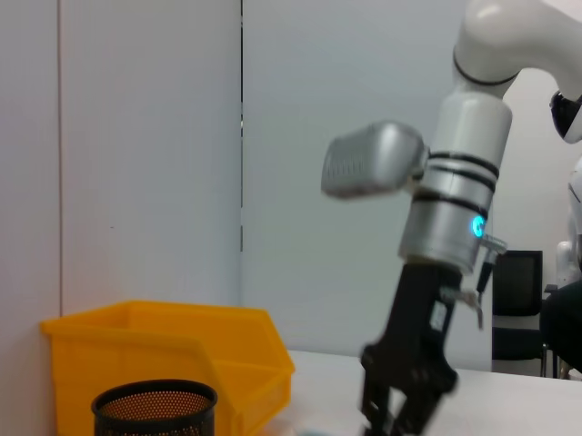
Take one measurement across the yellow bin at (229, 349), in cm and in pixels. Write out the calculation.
Real size ≈ 24.1 cm
Edge pixels: (52, 368), (294, 368)
Size in pixels = 294 - 52 = 242 px
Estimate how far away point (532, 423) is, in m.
0.61
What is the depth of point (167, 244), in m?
0.74
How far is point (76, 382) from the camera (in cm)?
53.9
